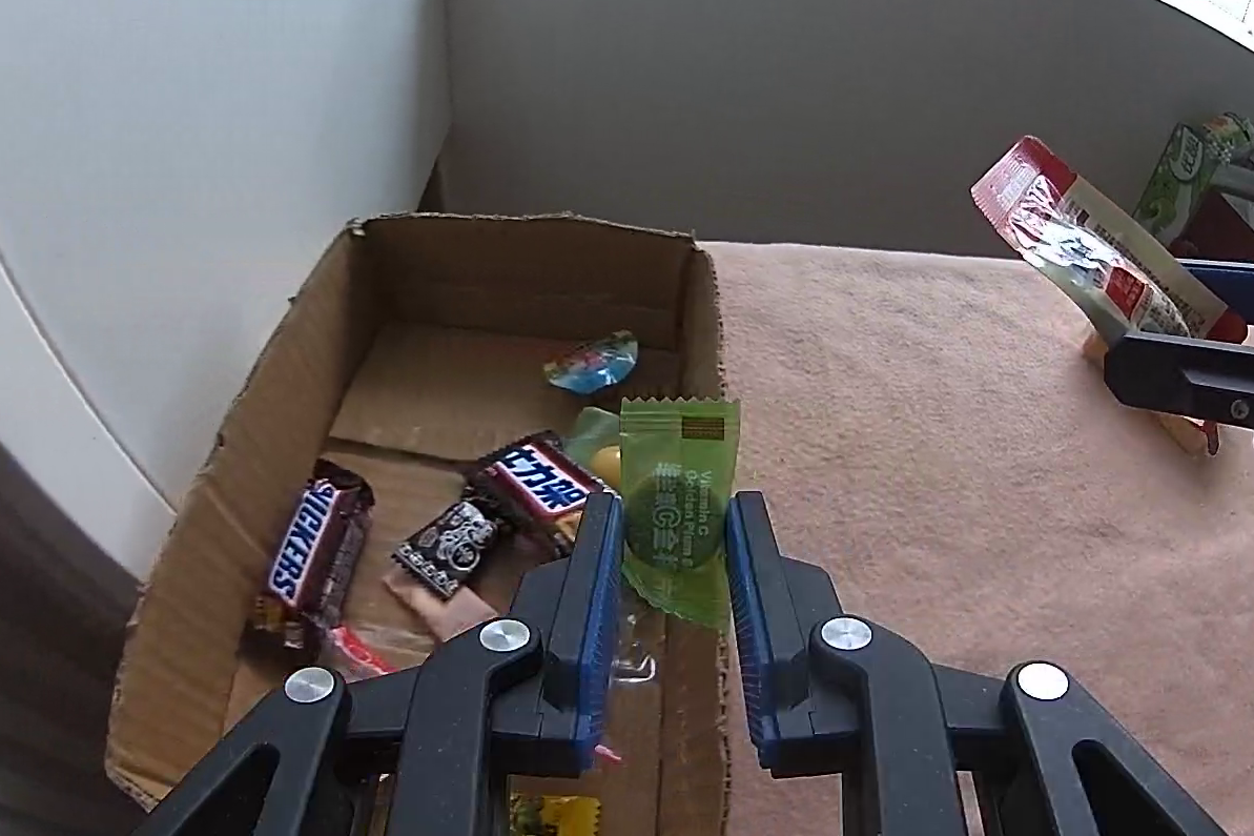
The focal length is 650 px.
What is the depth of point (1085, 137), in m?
0.827
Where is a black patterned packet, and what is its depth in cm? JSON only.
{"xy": [451, 541], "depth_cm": 22.1}
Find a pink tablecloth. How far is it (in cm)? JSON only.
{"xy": [1003, 488], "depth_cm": 27.7}
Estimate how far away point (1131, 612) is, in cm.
22.7
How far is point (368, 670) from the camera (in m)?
0.170
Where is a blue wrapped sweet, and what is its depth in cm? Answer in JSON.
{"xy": [593, 367], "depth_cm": 27.1}
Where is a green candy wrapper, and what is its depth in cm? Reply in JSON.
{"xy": [677, 498], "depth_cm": 11.8}
